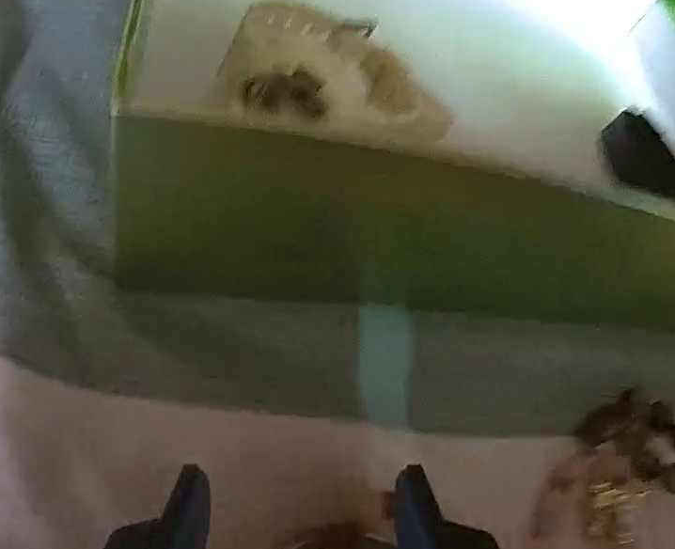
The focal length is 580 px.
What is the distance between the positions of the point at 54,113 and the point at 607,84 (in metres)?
0.264

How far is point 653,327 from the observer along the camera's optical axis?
0.203 meters

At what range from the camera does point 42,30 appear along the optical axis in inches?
6.89

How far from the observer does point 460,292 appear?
0.162 m

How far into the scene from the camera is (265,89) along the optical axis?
0.152 m

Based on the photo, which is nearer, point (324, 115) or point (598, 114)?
point (324, 115)

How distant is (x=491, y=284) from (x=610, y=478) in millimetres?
82

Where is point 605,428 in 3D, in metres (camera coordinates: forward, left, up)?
(0.179, -0.093, -0.050)

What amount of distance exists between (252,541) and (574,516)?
10.3 centimetres

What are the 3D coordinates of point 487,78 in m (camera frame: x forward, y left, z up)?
(0.237, -0.066, 0.086)

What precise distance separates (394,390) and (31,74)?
0.153 metres

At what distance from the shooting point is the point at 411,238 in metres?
0.131

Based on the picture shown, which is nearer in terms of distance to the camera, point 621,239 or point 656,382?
point 621,239

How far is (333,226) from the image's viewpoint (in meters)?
0.125

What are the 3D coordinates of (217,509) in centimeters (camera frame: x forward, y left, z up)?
(12.9, 2.9, -5.6)

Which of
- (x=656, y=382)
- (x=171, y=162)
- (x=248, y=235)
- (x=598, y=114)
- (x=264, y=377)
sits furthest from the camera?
(x=598, y=114)

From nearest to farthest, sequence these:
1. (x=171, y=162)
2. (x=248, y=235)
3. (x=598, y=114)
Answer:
(x=171, y=162) → (x=248, y=235) → (x=598, y=114)

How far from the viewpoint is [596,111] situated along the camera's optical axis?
259mm

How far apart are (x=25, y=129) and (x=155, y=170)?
3.33 inches

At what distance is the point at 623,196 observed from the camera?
4.71 inches

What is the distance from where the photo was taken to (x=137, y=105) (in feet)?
0.288

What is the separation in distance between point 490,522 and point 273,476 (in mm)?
65
